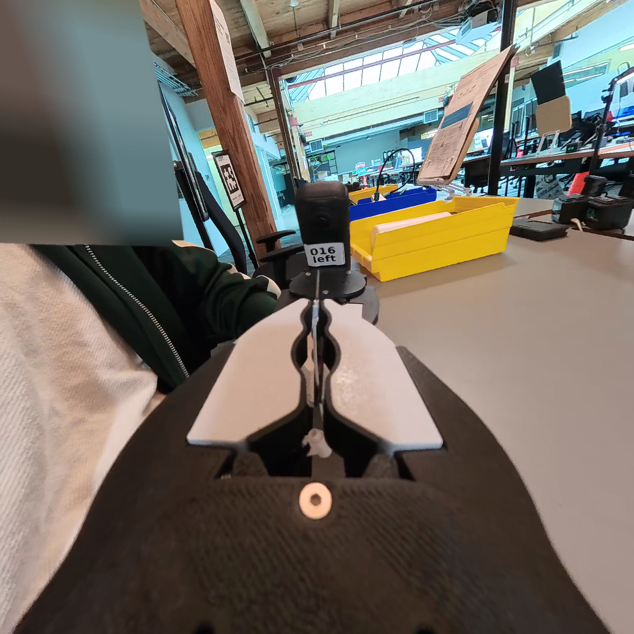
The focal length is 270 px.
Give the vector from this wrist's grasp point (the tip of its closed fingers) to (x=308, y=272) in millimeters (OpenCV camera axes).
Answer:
(-8, -38, 127)

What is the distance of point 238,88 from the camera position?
5.359 ft

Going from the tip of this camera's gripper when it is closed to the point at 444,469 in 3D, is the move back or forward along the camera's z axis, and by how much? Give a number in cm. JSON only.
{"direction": "back", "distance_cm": 8.6}

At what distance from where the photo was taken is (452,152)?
112.0 cm

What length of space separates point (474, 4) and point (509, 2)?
5.287 m

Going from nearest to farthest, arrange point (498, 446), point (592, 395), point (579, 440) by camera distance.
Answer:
point (498, 446) < point (579, 440) < point (592, 395)

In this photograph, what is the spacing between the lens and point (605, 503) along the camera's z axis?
6.48 inches

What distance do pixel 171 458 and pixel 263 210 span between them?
1.965m

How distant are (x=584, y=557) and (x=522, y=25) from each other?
8234mm

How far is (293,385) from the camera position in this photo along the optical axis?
80 millimetres

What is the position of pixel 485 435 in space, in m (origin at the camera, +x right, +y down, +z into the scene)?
(0.043, 0.030, 0.067)

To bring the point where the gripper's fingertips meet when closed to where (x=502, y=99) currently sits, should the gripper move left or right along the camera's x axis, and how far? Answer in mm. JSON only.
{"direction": "right", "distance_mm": 896}

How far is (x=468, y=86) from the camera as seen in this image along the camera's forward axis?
1124 millimetres

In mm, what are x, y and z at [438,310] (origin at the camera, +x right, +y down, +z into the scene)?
(186, -10, 406)

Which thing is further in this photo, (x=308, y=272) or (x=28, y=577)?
(x=308, y=272)

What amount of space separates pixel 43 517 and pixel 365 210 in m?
0.947

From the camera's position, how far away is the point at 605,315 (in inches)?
12.49

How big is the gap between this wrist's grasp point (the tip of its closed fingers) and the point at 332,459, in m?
0.155

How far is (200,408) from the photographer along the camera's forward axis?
7.2cm

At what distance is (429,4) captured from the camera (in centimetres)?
453.2

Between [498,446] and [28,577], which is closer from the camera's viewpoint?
[498,446]

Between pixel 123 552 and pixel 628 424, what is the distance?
31.6 centimetres

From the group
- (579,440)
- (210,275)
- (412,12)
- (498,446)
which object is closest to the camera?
(498,446)

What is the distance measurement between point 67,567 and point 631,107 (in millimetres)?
8557

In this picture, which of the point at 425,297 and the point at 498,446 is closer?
the point at 498,446

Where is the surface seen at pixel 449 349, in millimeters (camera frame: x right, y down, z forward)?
(160, 40, 321)

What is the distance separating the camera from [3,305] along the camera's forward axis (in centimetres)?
17.7
